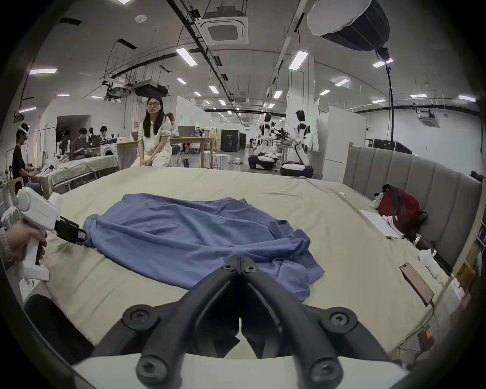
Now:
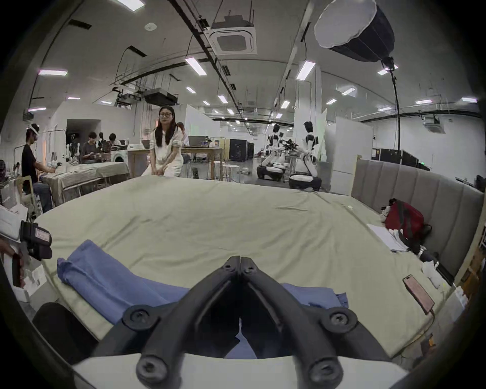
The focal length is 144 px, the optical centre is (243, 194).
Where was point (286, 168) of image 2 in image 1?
[278, 158]
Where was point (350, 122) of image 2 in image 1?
[343, 112]
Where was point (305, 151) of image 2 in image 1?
[296, 139]
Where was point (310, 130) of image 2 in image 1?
[302, 119]
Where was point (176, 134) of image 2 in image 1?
[164, 124]
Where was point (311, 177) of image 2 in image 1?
[303, 166]
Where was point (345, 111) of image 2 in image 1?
[338, 102]
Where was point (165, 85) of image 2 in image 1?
[155, 76]
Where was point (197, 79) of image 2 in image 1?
[188, 69]
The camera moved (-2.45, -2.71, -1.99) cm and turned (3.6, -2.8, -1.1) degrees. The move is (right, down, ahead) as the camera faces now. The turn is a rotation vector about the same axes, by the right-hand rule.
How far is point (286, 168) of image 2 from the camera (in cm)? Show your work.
In image 1: (278, 158)
Lens distortion: small
Without the rotation = (278, 158) rotated by (-3.6, 2.8, 1.1) degrees = (286, 168)
Shift in x = 286 - 286 = 0 px, too small to triangulate
Depth by eye: about 422.1 cm
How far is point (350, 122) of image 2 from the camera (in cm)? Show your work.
In image 1: (343, 112)
Lens distortion: too large to triangulate
Depth by eye: about 231.9 cm
